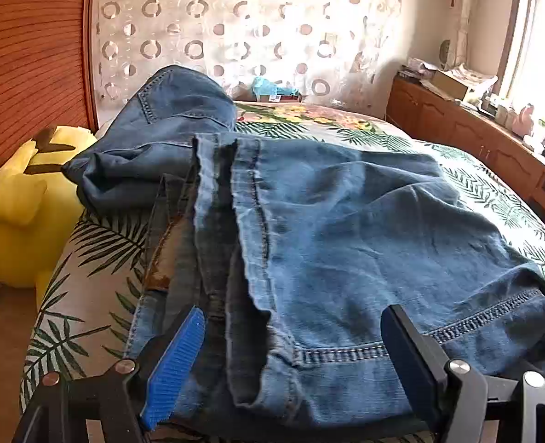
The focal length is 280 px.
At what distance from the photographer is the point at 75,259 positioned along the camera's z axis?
0.629ft

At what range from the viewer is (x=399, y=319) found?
90 mm

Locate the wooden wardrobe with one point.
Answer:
(23, 58)

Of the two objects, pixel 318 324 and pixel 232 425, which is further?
pixel 318 324

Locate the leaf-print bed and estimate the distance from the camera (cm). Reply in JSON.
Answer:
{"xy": [83, 311], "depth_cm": 15.9}

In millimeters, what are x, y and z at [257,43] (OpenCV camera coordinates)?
(-122, -1234, 1695)

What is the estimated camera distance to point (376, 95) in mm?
2018

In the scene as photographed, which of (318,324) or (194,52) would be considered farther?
(194,52)

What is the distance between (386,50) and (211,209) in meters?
2.27

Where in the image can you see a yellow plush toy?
(19, 215)

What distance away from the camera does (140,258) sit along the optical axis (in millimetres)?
204

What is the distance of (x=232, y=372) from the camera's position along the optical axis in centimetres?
10.3

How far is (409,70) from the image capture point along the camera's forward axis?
1.81 metres

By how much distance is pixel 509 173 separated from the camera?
1067mm

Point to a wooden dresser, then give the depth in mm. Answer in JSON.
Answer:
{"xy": [506, 159], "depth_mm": 1077}

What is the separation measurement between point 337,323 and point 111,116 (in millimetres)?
2248

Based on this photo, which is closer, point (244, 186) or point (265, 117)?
point (244, 186)

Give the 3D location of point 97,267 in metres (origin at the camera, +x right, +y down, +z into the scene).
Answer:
(-0.137, 0.034, 0.190)

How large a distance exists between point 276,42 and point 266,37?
0.271ft

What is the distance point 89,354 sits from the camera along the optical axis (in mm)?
137

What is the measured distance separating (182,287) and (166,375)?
0.08m
